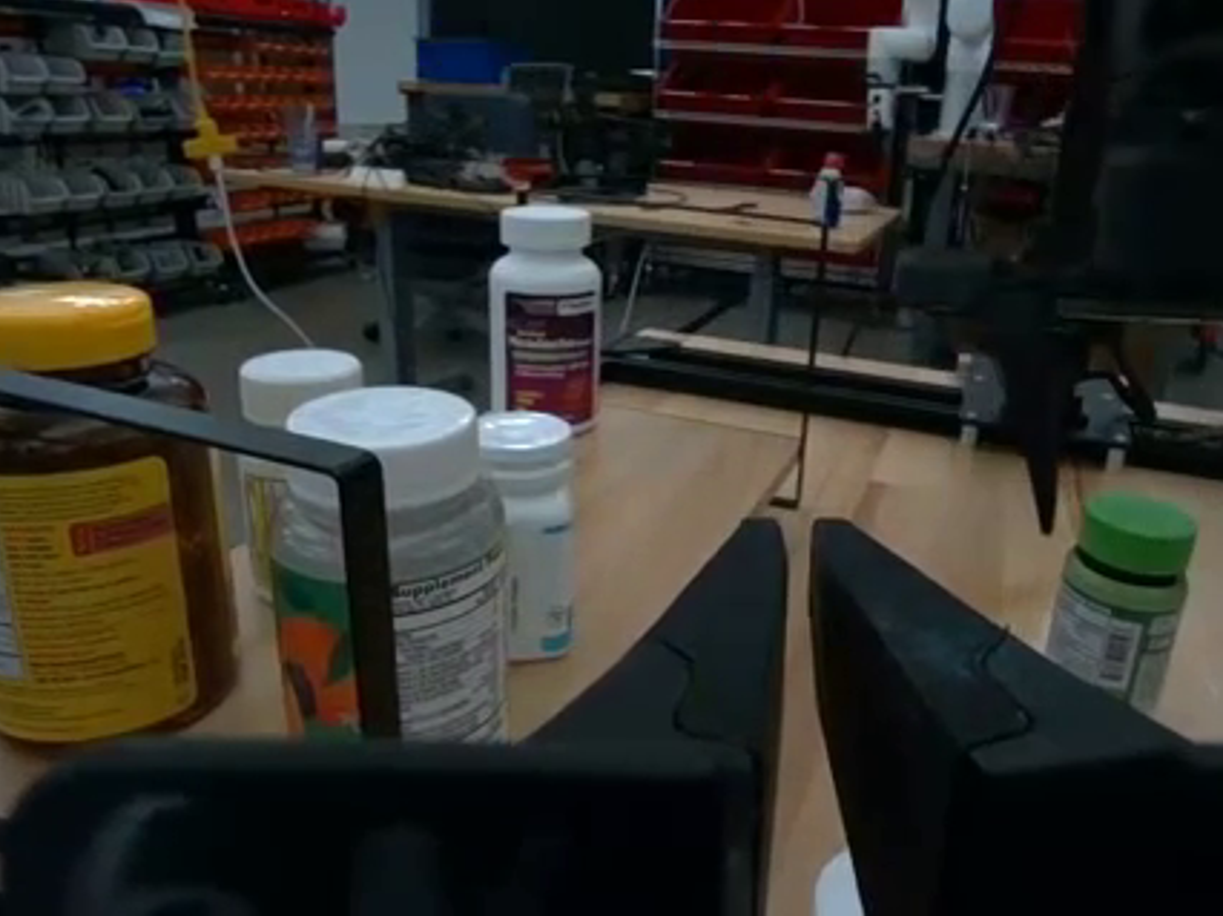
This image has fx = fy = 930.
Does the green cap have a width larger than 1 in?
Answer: yes
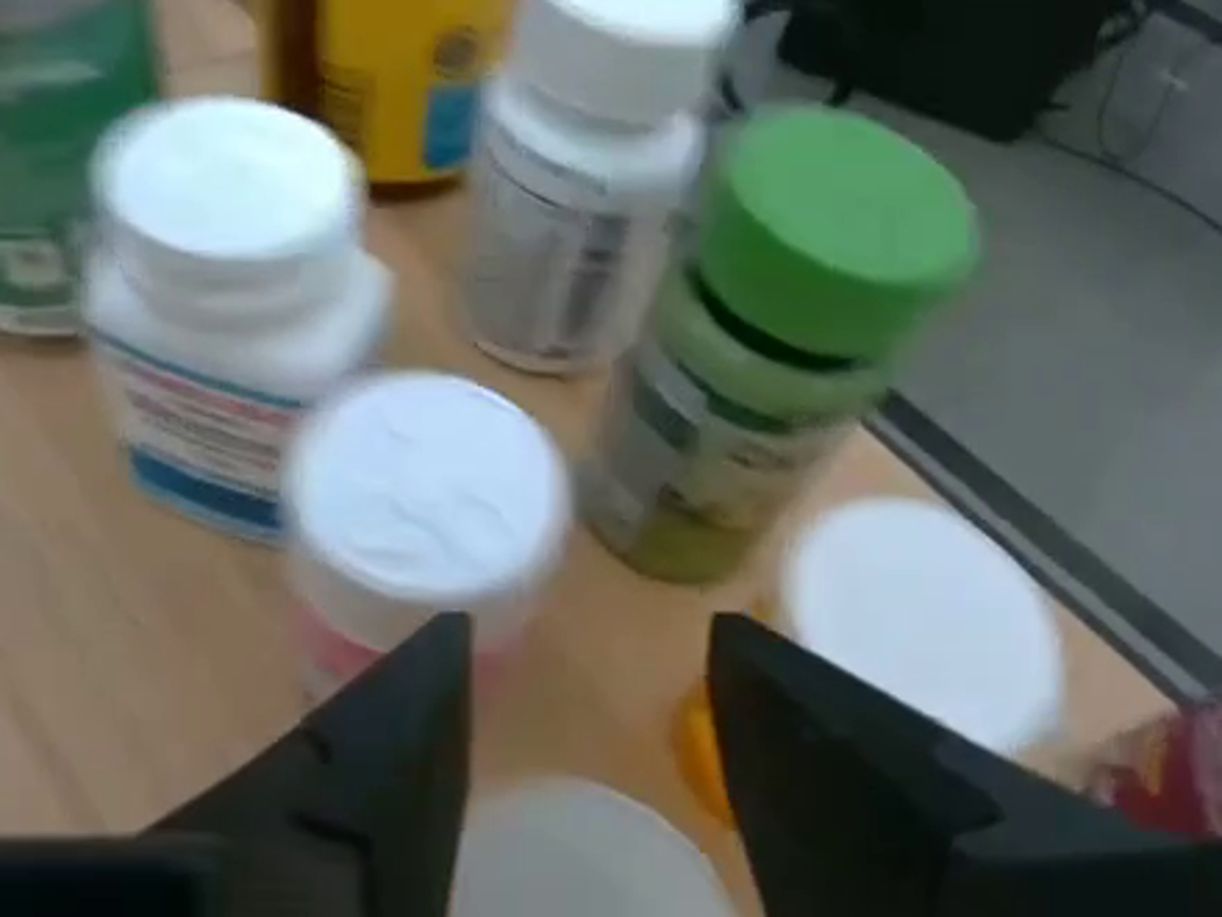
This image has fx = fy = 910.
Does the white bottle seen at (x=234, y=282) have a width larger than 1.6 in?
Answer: yes
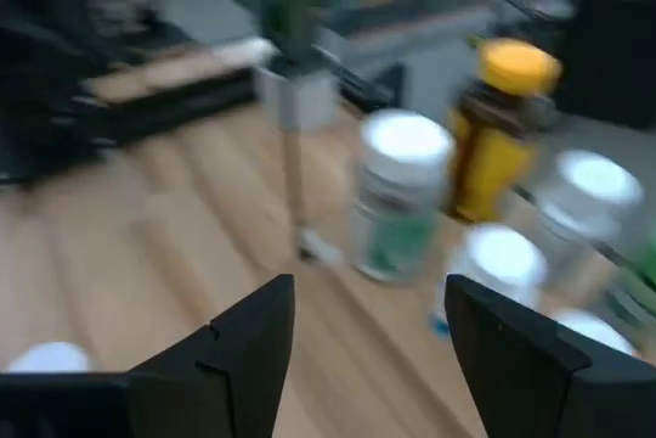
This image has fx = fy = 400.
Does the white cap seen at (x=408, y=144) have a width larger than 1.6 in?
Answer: yes
